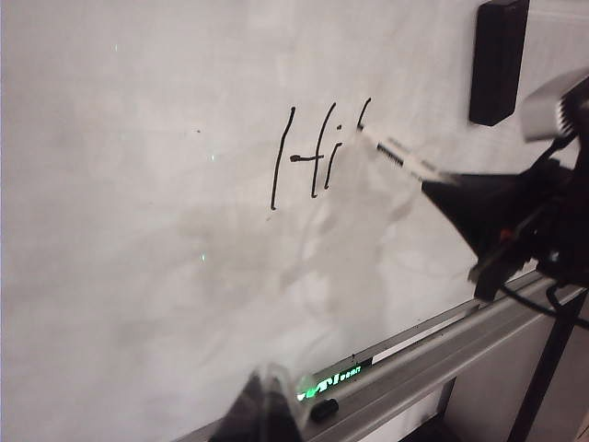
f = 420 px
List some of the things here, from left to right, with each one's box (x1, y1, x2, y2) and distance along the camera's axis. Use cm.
- whiteboard: [2, 0, 589, 441], 30.0 cm
- black whiteboard eraser: [469, 0, 529, 126], 39.6 cm

